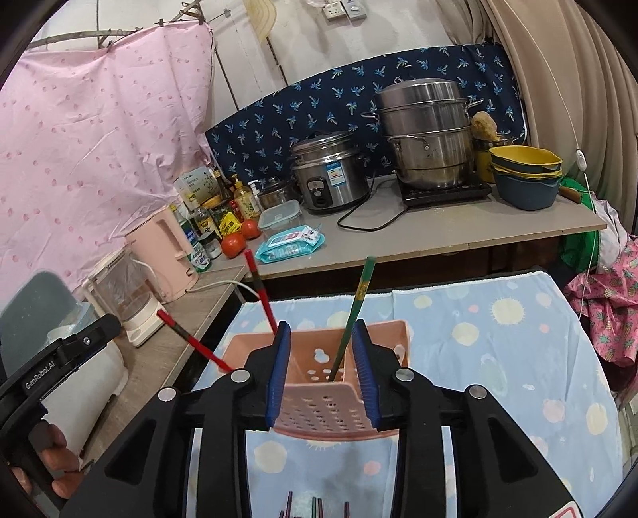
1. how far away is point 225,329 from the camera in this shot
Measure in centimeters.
55.6 centimeters
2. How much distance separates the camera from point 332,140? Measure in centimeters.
72.3 centimeters
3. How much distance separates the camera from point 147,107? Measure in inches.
26.4 inches
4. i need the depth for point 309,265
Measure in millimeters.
603 millimeters
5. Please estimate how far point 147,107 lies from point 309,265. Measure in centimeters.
95.8 centimeters
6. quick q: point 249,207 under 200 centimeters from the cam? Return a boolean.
true
